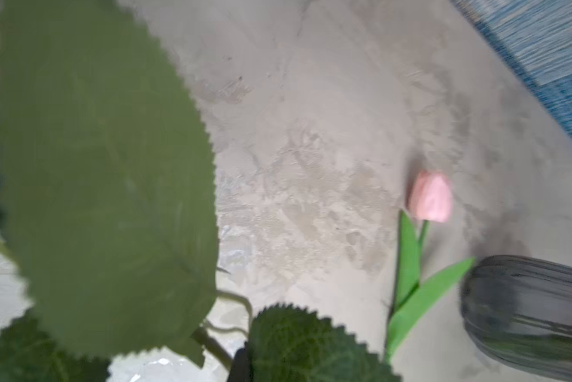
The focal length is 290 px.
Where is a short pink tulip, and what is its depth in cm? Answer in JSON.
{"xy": [431, 196], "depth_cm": 25.3}
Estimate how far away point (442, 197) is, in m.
0.252
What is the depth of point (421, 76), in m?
0.298
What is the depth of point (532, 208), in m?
0.353
